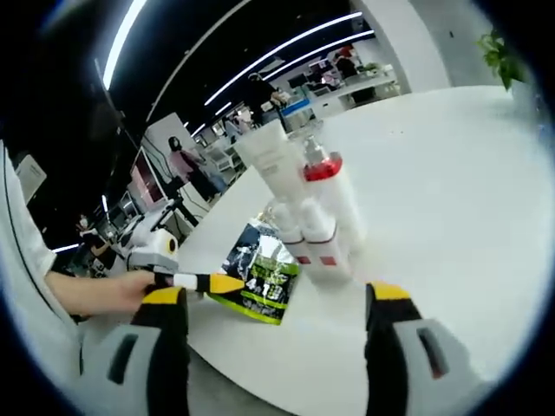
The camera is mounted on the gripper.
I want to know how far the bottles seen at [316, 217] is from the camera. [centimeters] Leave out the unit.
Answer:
15.3
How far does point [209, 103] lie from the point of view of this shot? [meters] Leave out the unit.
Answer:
4.325
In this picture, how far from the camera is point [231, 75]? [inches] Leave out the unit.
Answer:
150.3
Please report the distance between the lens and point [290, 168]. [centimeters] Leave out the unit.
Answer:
18.8
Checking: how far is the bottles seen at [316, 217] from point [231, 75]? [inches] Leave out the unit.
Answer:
205.6
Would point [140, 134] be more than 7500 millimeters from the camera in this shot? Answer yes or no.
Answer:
no
